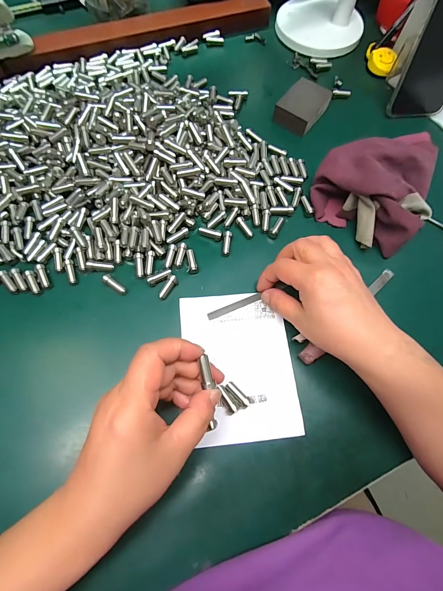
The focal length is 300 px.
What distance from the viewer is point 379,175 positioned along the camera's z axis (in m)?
0.306

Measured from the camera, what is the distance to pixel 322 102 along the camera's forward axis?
0.391 metres

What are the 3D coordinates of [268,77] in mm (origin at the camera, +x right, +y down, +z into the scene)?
(70, -325, 442)

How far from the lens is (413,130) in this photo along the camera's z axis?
0.410 meters

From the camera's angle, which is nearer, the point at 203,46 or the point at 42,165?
the point at 42,165

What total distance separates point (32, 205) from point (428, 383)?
1.382 ft

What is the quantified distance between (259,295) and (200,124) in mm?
227

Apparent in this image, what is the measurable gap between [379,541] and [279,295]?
202mm

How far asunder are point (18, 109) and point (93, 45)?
5.74 inches

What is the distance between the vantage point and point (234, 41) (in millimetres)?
460

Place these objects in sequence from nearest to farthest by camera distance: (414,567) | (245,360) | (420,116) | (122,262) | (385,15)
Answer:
(414,567), (245,360), (122,262), (420,116), (385,15)

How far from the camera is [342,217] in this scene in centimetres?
35.0

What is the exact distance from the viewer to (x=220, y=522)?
0.801ft

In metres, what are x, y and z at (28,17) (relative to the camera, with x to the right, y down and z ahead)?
(-0.298, -0.428, 0.459)

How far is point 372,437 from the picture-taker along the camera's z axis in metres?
0.265

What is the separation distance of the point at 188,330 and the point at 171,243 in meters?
0.100

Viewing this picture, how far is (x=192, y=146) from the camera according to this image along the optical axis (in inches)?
13.88

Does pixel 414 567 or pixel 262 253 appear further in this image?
pixel 262 253

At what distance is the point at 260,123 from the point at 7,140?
324mm

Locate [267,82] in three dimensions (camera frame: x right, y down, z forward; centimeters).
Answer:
(6.7, -31.3, 43.7)

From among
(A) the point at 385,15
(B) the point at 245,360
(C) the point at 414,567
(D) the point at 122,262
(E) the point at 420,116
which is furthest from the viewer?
(A) the point at 385,15

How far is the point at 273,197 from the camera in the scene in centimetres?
35.3

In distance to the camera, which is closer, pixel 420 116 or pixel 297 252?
pixel 297 252
